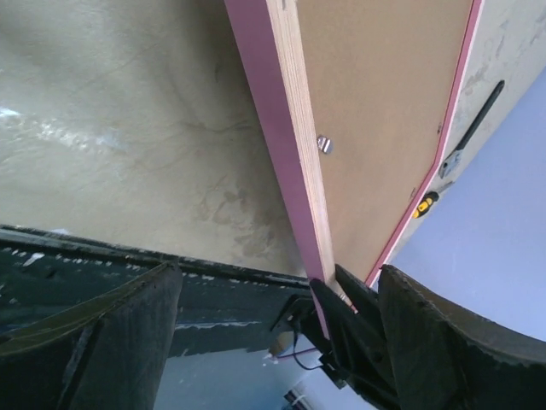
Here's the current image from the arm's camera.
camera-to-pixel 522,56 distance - 596 mm
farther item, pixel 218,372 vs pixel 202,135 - pixel 218,372
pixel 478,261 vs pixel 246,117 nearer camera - pixel 246,117
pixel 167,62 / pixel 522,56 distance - 644 mm
